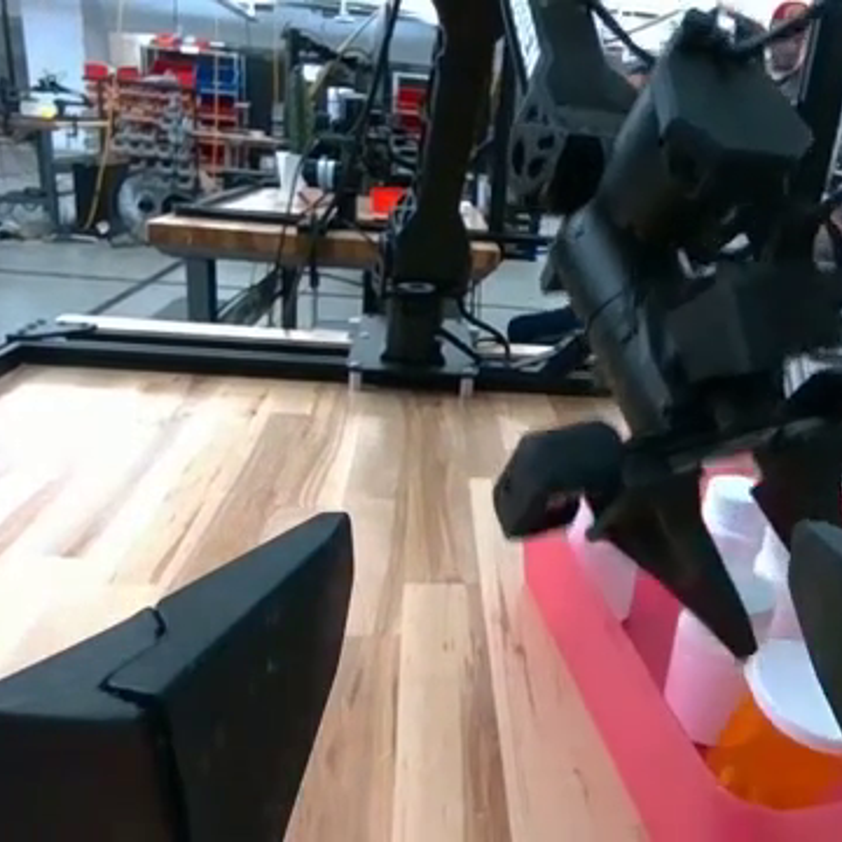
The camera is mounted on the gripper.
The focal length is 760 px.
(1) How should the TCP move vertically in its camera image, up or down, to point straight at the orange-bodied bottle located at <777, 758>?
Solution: Down
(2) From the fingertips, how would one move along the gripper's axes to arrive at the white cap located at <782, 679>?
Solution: 8.9 cm to the right, 12.9 cm down and 13.6 cm forward
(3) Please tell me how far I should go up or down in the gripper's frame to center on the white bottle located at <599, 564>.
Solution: 13.2 cm down
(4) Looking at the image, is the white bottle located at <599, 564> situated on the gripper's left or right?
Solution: Right
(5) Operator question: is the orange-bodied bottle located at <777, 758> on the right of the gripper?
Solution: Yes
